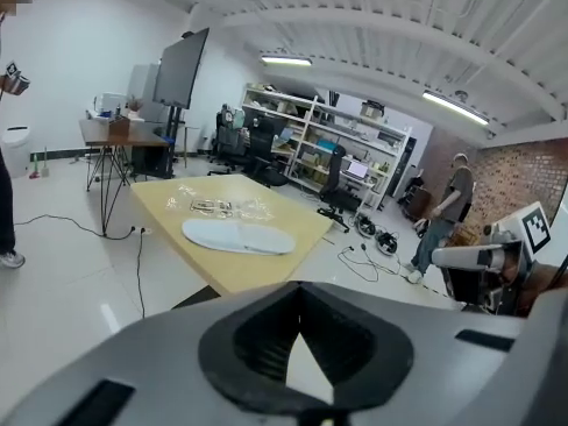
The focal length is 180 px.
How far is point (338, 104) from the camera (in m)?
6.017
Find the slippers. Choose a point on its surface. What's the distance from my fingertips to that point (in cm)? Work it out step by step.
Where the fingertips would meet: at (309, 279), depth ≈ 11.0 cm
Slippers: at (236, 236), depth ≈ 43.3 cm
Forward = object depth - fingertip depth = 43.3 - 11.0 = 32.3 cm
Right of the fingertips ≈ -16.3 cm
Down from the fingertips ≈ 4.6 cm
Total distance = sqrt(forward^2 + right^2 + down^2) = sqrt(32.3^2 + (-16.3)^2 + 4.6^2) = 36.5 cm
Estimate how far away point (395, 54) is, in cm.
211.2
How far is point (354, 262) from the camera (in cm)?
193.5
